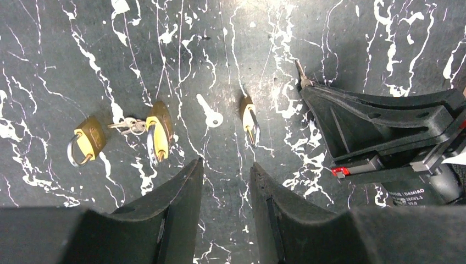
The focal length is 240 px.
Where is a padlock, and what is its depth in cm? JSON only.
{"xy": [89, 136], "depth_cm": 23.9}
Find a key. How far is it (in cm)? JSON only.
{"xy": [214, 117], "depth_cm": 26.9}
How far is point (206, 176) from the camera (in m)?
0.307
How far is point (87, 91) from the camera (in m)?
0.243
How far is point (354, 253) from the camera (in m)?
0.032
